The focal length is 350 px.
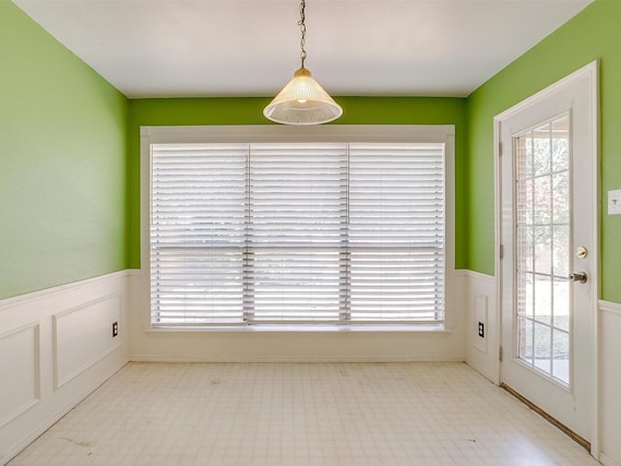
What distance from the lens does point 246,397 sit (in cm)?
259

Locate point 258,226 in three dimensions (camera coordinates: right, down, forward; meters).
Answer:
(-0.50, -0.06, 3.29)

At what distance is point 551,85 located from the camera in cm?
229

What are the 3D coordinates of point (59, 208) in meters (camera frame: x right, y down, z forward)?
(-1.71, -0.16, 2.31)

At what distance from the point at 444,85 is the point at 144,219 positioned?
2.99 meters

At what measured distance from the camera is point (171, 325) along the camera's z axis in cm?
329

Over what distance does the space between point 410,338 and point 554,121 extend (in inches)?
83.3

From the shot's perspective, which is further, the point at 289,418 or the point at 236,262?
the point at 236,262

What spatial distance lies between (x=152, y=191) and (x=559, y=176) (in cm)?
324

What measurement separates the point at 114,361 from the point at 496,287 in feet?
10.8

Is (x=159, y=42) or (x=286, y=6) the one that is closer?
(x=286, y=6)

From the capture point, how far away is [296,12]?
201cm

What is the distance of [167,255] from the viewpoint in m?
3.28

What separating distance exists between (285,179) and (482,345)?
2.29 meters

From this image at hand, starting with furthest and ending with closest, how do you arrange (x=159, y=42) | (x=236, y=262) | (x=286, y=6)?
(x=236, y=262) → (x=159, y=42) → (x=286, y=6)

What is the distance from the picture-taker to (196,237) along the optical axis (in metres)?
3.27

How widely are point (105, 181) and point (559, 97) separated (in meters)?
3.39

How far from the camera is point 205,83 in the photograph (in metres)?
2.95

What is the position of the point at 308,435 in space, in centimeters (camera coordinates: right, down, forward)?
(-2, 124, 213)

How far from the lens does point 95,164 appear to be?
9.00 ft

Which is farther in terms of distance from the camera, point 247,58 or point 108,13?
point 247,58

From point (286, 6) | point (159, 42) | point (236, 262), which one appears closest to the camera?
point (286, 6)

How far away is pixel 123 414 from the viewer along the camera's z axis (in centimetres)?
234
